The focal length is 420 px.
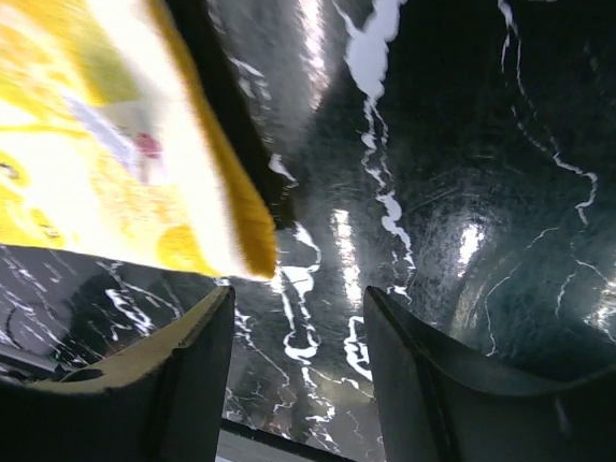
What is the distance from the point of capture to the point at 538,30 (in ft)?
0.303

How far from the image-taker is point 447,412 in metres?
0.065

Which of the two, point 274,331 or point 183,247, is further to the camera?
point 274,331

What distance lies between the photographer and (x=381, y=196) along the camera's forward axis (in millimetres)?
141

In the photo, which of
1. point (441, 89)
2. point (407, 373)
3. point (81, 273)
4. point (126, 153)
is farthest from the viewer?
point (81, 273)

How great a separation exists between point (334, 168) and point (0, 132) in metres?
0.148

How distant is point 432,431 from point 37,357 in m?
0.583

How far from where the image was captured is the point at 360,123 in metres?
0.124

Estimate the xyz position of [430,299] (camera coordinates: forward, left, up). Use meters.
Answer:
(0.171, -0.050, -0.028)

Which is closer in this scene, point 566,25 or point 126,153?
point 566,25

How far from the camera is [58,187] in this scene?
190mm

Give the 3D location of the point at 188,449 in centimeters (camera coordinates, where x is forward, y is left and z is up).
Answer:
(9.0, 2.6, -4.8)

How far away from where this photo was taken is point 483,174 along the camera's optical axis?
0.122 m

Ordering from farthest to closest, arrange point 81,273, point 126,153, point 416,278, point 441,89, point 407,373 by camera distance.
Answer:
point 81,273 → point 416,278 → point 126,153 → point 441,89 → point 407,373

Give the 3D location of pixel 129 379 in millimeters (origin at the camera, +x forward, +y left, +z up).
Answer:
(69, 30, -25)

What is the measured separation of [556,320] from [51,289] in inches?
13.05

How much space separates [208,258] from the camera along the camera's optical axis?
0.163 m

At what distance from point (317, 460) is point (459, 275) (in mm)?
330

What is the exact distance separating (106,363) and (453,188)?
104 millimetres

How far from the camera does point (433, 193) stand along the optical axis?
0.133 metres

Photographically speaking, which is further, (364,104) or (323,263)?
(323,263)

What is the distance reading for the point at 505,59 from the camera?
99mm

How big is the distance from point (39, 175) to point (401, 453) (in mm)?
189
